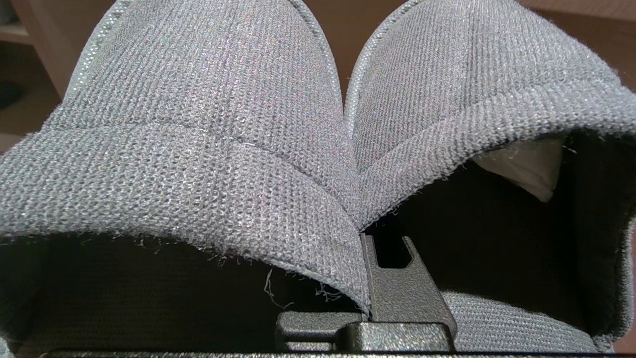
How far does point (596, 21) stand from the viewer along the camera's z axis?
1.842 ft

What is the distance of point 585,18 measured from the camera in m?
0.562
